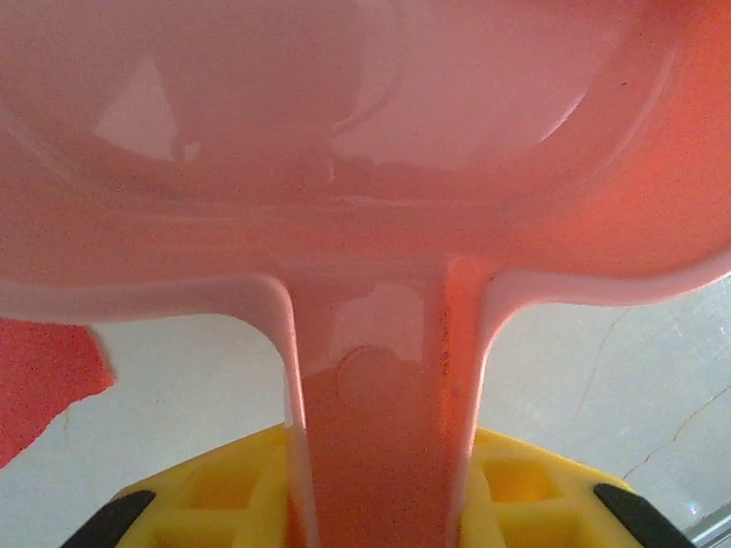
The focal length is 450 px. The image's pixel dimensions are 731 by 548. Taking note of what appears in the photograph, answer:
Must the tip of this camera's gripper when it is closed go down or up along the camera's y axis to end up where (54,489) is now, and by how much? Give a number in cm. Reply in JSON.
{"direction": "down", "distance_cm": 2.5}

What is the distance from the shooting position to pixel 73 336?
0.101 meters

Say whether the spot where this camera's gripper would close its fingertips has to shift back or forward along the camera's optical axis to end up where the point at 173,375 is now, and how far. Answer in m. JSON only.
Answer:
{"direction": "forward", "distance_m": 0.018}

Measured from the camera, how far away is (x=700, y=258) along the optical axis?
0.204 ft

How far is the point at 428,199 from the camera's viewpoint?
0.089 metres

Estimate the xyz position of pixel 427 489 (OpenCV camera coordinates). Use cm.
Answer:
(0.9, 3.2, 6.6)

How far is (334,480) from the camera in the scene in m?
0.064

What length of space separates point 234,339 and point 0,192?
0.056 meters

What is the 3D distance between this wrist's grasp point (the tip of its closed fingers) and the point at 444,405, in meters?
0.035

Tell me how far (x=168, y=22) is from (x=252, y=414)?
95 mm

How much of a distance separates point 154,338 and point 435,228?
0.234 feet

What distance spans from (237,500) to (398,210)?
58 millimetres

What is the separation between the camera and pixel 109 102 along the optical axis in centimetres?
7.9

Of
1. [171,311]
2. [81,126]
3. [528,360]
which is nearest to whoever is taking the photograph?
[171,311]

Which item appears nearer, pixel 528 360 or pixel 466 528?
pixel 466 528

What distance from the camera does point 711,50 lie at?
0.253 feet

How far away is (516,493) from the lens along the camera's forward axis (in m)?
0.073

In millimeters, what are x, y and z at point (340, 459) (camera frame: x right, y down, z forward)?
(-4, 27, 64)

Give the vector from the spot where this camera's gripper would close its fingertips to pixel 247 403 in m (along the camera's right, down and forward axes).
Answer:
(-0.034, 0.000, 0.027)

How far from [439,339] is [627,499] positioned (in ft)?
0.114

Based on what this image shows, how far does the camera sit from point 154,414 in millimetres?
117

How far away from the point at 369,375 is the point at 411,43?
2.37 inches

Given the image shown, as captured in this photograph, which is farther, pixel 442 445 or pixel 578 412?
pixel 578 412

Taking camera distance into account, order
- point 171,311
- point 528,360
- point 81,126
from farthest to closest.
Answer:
point 528,360, point 81,126, point 171,311

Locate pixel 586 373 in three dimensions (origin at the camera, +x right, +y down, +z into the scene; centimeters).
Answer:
(6.9, 3.2, 14.1)

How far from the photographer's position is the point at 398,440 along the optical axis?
0.064 m
